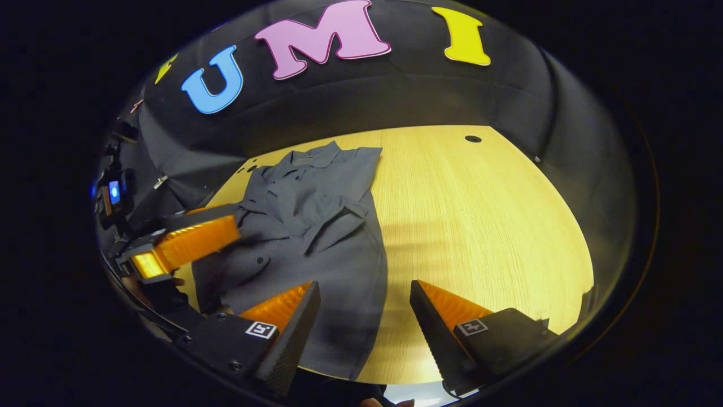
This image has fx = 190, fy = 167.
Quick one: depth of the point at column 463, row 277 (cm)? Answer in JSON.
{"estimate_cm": 19.9}
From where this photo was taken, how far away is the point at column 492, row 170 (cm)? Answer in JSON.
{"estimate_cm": 32.9}
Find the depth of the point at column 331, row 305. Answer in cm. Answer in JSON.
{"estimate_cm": 20.7}
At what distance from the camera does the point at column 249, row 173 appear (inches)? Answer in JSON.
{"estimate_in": 24.2}
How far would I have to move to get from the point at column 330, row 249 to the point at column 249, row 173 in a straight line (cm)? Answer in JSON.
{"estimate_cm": 56.6}
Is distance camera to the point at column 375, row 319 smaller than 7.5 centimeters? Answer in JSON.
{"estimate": false}
